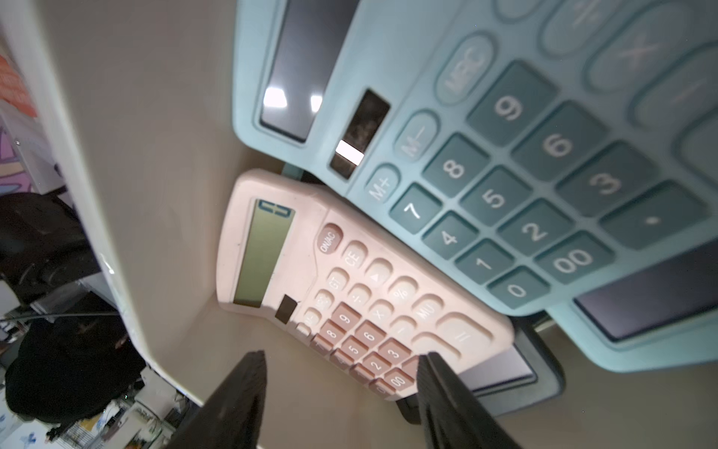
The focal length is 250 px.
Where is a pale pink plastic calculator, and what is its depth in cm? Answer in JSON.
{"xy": [312, 270], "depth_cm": 13.7}
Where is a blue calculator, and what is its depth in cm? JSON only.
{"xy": [512, 127], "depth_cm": 7.4}
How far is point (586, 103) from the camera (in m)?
0.065
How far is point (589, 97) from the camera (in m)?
0.065
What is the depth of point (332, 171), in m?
0.102
